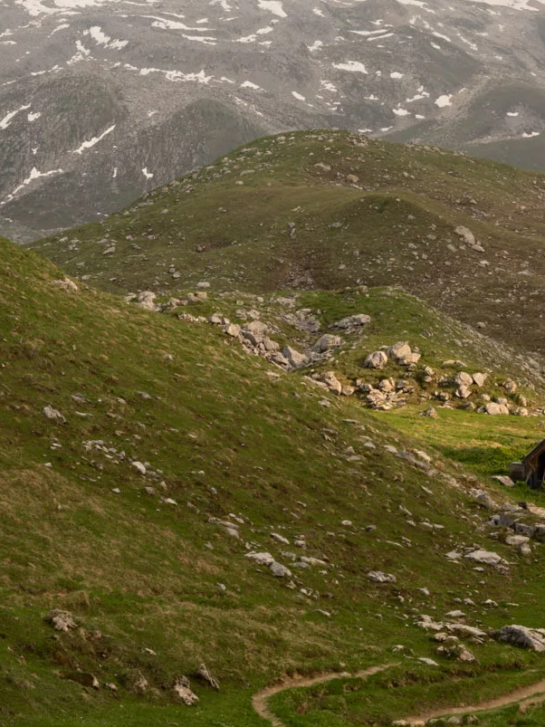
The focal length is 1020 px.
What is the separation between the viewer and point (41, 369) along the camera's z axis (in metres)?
53.1

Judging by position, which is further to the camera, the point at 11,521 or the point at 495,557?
the point at 495,557

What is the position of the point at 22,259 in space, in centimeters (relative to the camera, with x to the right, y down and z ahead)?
(-1547, -661, 6468)

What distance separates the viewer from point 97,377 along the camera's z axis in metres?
55.5

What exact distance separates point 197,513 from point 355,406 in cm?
2927

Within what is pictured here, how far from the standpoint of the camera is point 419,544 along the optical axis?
54.3 m

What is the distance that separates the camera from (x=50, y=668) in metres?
33.5

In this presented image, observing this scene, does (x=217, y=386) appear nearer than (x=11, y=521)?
No

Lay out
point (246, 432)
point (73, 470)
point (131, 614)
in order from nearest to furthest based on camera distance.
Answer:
point (131, 614), point (73, 470), point (246, 432)

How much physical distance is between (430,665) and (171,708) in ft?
39.3

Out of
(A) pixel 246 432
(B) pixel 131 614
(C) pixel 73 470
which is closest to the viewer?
(B) pixel 131 614

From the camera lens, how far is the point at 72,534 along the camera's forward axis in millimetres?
41618

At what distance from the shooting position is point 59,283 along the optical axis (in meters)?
64.6

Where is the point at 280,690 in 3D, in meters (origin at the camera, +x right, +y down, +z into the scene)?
(0.39, 11.42, 37.80)

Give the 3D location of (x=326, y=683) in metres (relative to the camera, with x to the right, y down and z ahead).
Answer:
(2.08, 11.53, 38.73)

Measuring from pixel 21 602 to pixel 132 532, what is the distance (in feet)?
27.8

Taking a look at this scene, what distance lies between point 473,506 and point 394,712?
82.4ft

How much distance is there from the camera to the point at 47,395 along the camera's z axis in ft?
168

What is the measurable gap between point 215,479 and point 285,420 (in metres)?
10.5

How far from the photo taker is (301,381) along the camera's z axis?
7069 cm

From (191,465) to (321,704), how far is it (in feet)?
56.3

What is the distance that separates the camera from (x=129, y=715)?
33.0 metres

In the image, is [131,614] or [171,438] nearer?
[131,614]
